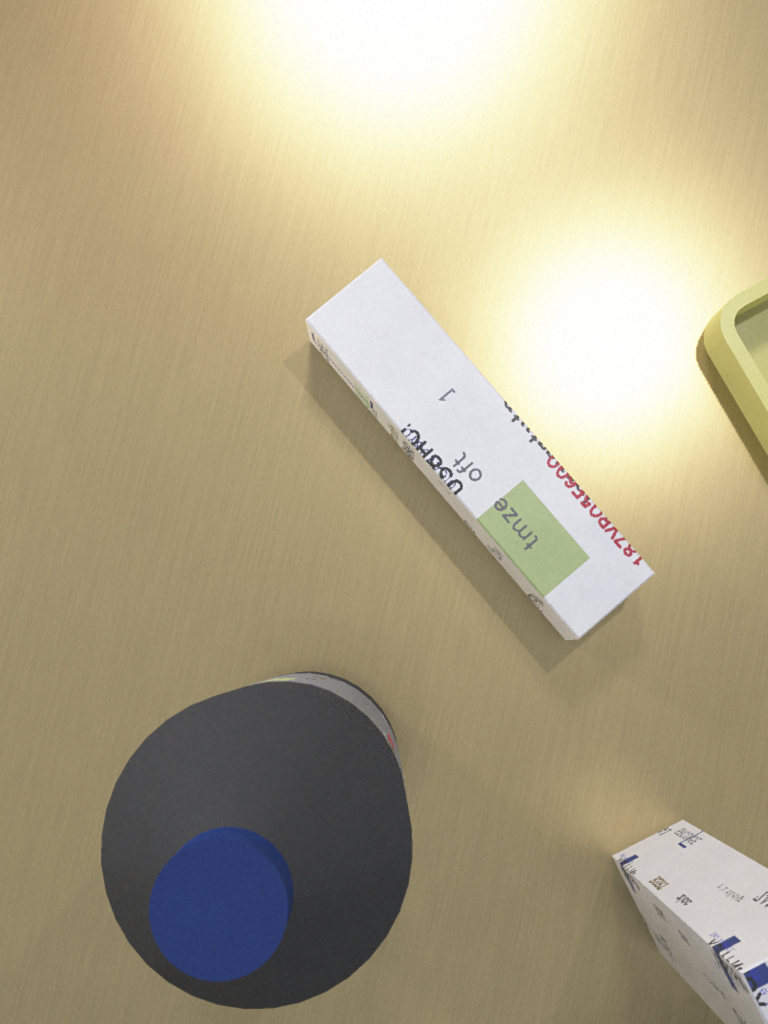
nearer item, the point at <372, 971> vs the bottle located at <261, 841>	The bottle located at <261, 841>
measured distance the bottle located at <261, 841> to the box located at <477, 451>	30 cm
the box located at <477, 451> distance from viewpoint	54 cm
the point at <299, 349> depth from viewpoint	58 cm
